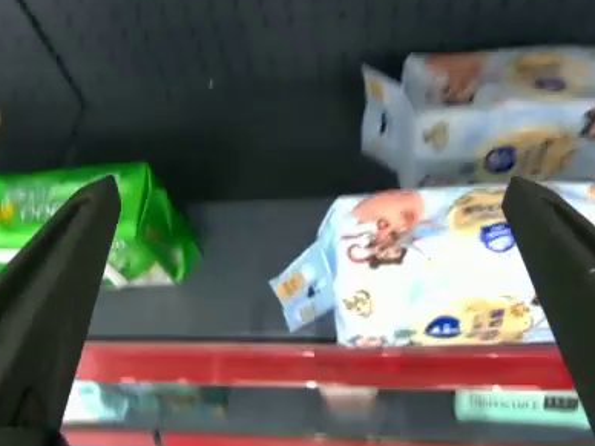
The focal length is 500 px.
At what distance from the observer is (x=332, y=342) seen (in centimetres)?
38.8

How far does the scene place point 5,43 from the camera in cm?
52.0

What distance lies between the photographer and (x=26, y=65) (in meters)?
0.538

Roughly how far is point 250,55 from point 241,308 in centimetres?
25.9

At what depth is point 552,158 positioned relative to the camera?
1.309 feet

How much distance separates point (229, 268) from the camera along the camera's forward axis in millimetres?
427

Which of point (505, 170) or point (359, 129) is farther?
point (359, 129)

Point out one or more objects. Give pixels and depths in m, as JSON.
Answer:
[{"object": "green pack", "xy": [14, 216], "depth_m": 0.358}, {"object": "printed packs", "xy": [508, 261], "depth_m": 0.298}]

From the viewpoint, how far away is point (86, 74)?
1.779 ft

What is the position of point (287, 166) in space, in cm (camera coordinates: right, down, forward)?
(-0.9, -5.4, 48.2)

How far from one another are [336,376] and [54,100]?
1.466 feet

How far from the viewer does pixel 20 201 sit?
36.6 cm

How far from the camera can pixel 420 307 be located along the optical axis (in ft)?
1.025

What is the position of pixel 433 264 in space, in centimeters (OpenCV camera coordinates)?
(8.0, 2.4, 29.9)

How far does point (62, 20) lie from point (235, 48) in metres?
0.179

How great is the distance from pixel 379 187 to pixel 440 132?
0.097m

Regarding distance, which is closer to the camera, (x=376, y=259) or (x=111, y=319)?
(x=376, y=259)

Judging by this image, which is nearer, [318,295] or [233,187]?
[318,295]
